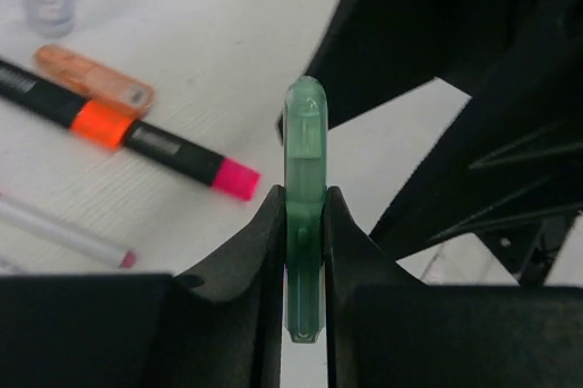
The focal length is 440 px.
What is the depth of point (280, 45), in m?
0.42
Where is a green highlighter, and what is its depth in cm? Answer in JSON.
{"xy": [305, 149], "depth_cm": 12.9}
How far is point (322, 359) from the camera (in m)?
0.34
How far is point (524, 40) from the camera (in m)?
0.11
